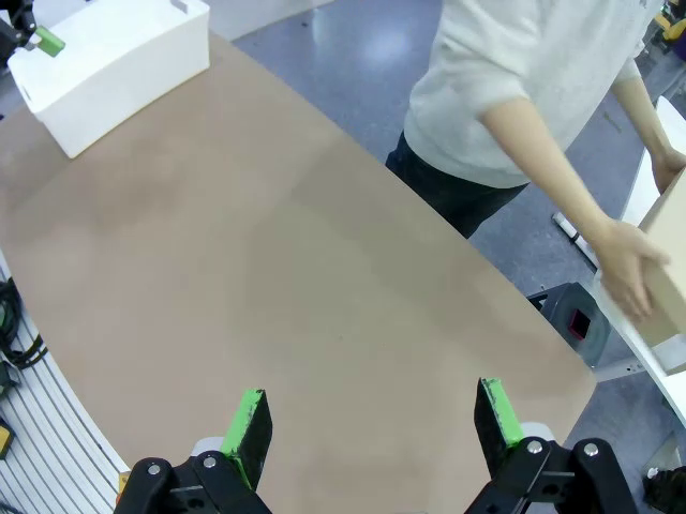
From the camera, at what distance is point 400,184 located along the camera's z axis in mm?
574

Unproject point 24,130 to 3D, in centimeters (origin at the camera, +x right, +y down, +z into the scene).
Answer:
(-65.4, -29.6, 60.3)

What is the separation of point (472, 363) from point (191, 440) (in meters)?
0.377

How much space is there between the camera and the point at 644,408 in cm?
132.0

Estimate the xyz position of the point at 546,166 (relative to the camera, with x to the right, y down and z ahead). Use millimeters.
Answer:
(250, -121, 401)

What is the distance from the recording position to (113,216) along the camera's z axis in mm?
538

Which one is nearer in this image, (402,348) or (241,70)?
(402,348)

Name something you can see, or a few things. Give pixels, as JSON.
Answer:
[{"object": "box", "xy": [674, 250]}]

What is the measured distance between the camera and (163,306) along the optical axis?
496 millimetres

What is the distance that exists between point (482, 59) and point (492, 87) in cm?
3.7

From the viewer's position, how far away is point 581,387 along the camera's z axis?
1.558ft

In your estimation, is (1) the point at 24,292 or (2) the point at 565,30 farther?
(1) the point at 24,292

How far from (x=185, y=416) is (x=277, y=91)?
1.764 ft

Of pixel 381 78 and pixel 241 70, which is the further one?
pixel 381 78

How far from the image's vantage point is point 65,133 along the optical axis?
0.507 metres

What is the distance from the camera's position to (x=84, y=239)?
0.524 meters

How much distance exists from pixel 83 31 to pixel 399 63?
1671 millimetres

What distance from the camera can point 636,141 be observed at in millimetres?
1874
